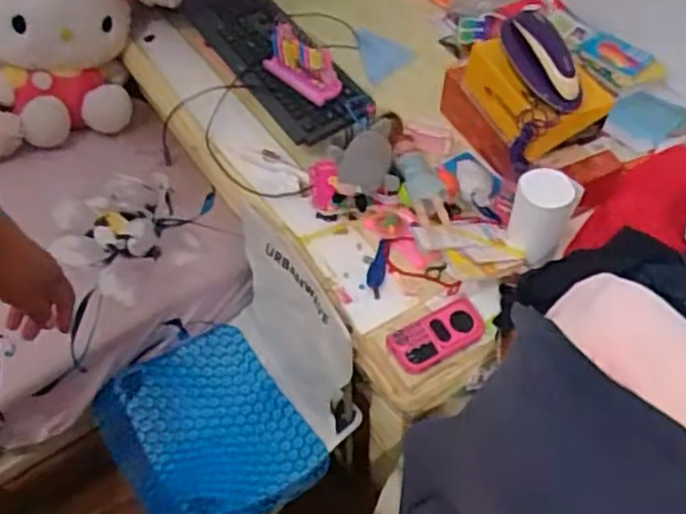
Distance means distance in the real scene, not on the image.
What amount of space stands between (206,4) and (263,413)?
82.3cm

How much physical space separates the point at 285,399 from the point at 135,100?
705 mm

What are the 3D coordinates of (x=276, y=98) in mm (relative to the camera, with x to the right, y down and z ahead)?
(-120, -288, 1284)

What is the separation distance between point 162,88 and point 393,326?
710 mm

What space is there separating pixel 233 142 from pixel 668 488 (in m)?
0.91

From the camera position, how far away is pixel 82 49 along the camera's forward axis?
1356 millimetres

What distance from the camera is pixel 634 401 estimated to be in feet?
2.44

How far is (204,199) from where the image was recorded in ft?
4.41

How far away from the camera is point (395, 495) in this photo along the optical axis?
40.96 inches

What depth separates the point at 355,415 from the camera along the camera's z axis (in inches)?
46.21

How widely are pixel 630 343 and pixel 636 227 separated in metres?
0.44

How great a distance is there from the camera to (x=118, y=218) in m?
1.28

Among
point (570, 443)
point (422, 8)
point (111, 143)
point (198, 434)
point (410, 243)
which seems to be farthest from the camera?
point (422, 8)

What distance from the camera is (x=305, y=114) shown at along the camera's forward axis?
1.25 m

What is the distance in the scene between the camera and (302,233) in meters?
1.16

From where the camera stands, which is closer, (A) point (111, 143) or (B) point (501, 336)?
(B) point (501, 336)

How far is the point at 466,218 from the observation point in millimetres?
1136

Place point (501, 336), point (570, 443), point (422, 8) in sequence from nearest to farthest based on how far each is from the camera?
point (570, 443)
point (501, 336)
point (422, 8)

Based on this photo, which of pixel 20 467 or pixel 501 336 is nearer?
pixel 501 336

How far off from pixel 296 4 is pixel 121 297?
2.662ft

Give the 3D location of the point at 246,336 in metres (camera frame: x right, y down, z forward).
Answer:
(-0.178, 0.147, 1.312)

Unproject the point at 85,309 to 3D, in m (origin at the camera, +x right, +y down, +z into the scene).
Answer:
(-0.423, 0.086, 1.178)

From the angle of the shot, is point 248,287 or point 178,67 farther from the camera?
point 178,67
